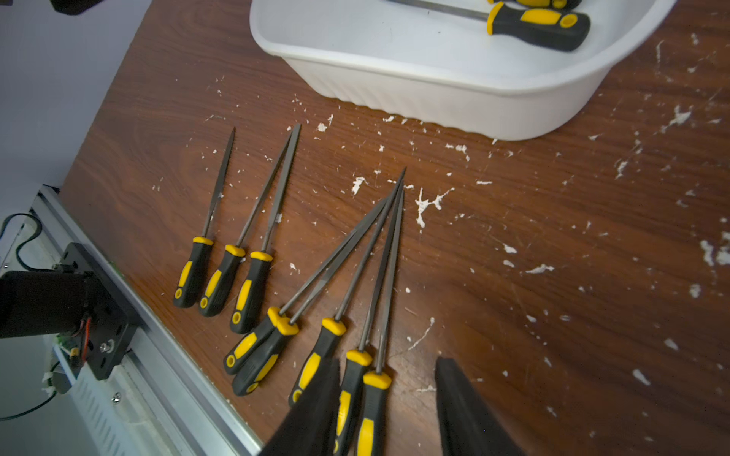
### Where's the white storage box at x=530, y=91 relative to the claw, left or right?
From what I can see, right.

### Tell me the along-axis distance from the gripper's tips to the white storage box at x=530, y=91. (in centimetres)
5.9 cm ahead.

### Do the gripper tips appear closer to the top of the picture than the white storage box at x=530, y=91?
No.

